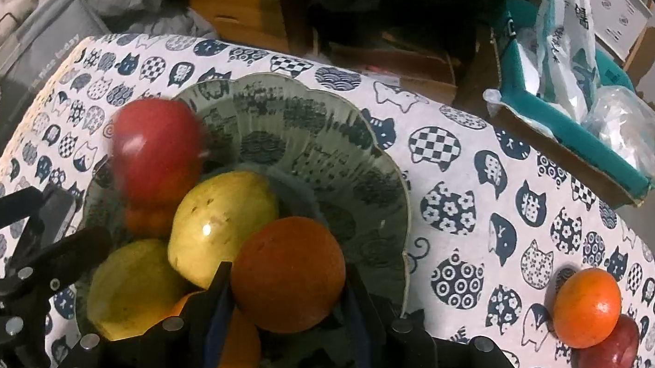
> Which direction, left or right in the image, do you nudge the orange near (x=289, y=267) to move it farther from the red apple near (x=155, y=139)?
Right
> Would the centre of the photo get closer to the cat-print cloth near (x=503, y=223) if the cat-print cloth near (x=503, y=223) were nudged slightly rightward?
No
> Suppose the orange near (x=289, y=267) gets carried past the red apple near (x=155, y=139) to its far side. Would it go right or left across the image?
Left
